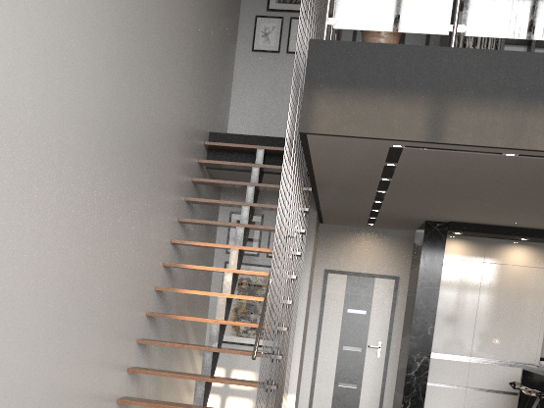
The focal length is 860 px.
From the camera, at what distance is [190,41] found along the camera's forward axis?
26.5ft

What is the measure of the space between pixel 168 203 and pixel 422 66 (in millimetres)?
2657

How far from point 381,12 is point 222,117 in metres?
4.33

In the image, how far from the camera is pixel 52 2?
451cm

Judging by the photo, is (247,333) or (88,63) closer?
(88,63)

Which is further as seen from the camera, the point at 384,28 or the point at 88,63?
the point at 384,28

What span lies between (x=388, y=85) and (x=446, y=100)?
382 millimetres

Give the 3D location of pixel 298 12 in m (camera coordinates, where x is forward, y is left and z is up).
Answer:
(10.79, -0.29, 2.18)

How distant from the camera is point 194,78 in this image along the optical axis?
8.38 m

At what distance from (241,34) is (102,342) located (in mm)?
5861

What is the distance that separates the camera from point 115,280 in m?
6.03

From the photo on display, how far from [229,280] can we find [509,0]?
3.07m

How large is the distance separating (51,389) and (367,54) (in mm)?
2982

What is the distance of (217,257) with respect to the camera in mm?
10538

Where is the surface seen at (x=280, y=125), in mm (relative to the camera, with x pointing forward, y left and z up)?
(10672, -93, 905)

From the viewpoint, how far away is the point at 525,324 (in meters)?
10.3

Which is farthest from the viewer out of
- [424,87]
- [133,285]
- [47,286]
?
[133,285]

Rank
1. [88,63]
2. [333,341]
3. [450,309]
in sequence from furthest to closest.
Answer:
1. [333,341]
2. [450,309]
3. [88,63]

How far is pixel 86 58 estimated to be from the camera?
511 cm

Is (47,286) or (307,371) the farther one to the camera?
(307,371)

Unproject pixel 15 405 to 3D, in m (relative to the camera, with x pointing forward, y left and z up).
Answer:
(4.22, 1.32, -1.01)

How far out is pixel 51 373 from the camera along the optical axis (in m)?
4.77

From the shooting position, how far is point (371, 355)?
1140cm
